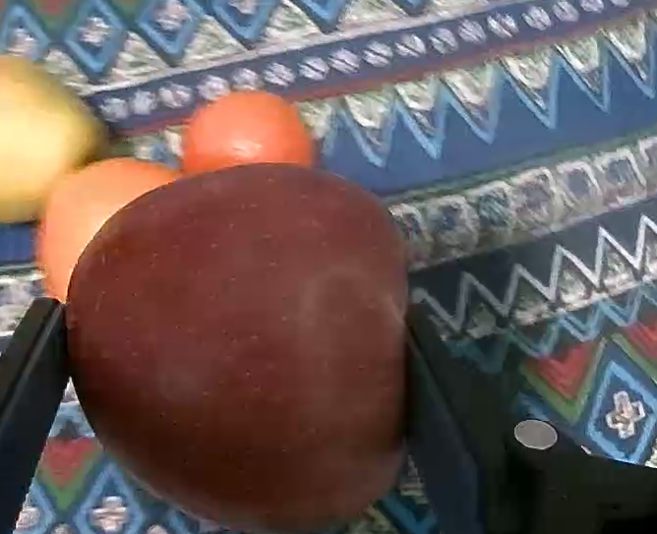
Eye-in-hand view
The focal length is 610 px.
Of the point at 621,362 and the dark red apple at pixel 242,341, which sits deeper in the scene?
point at 621,362
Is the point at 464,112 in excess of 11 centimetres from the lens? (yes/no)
yes
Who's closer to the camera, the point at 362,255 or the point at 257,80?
point at 362,255
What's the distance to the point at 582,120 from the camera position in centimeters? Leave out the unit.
22.2
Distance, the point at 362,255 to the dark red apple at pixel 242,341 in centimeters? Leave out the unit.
2.5
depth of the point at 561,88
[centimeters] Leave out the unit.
22.7
